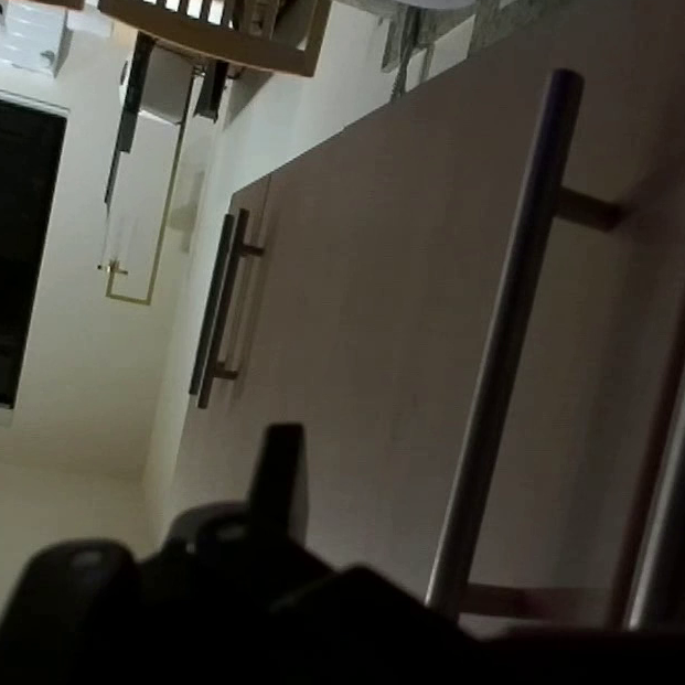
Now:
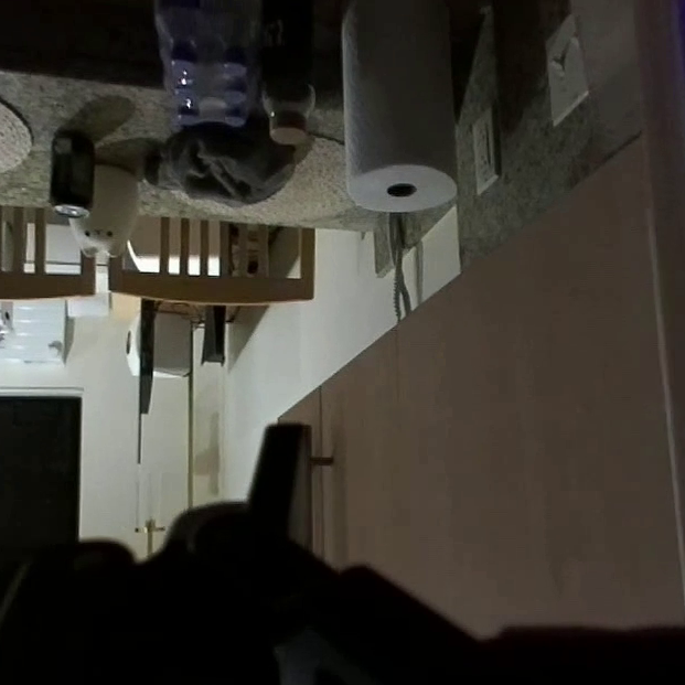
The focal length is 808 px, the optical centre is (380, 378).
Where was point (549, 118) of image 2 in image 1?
out of view
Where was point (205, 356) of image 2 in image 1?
[198, 109]
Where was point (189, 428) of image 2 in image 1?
[170, 180]
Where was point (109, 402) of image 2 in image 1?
[92, 130]
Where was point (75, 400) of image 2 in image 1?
[60, 120]
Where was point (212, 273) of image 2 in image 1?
[212, 19]
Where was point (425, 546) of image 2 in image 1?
[309, 361]
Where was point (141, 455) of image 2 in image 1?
[113, 193]
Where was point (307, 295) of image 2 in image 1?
[307, 71]
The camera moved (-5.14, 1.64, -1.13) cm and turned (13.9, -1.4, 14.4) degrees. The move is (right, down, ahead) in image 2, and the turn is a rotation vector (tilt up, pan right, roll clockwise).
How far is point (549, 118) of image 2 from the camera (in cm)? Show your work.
In image 1: out of view, so can't triangulate
Estimated depth ~ 100.4 cm
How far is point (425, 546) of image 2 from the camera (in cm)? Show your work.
In image 1: (309, 361)
Lens distortion: small
With the camera's turn undone = (309, 361) rotated by (-13.9, 1.4, -14.4) degrees = (350, 574)
Disparity in x = 350 - 425 = -75 px
Pixels from centre = 350 - 380 = -30 px
Depth = (focal length * move right - pixels from centre * move ahead) / disparity = (808 * (-5.14) - (-30) * (-1.13)) / (-75) = (-4153.12 - 33.9) / (-75) = -4187.02 / (-75) = 55.8 cm
